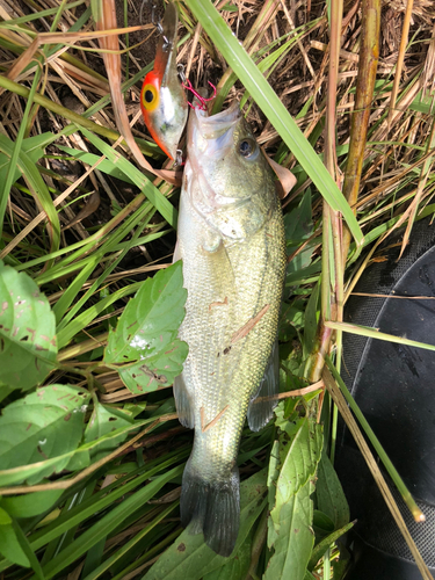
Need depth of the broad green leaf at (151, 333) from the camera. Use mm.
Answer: 230mm
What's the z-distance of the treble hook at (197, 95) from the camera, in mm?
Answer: 268mm
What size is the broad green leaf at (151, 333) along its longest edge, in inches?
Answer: 2.9in
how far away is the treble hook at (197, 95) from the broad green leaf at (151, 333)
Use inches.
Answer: 5.9in
